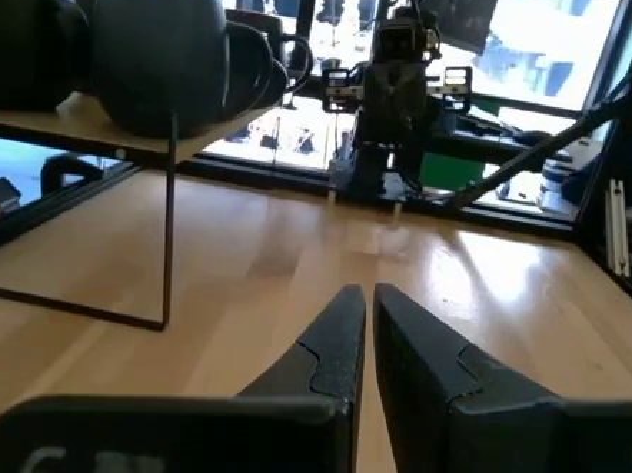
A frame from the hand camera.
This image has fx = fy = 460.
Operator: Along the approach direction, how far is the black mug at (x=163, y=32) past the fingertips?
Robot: 24.7 centimeters
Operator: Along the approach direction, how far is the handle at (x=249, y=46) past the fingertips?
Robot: 30.8 centimeters
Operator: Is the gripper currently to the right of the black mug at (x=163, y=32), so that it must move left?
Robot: yes
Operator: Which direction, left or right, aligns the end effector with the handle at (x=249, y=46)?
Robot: left
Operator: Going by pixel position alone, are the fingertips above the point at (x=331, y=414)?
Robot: yes
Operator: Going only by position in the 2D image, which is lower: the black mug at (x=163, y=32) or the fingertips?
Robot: the fingertips
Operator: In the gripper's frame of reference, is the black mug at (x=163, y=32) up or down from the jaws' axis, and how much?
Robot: up: 6.9 centimeters
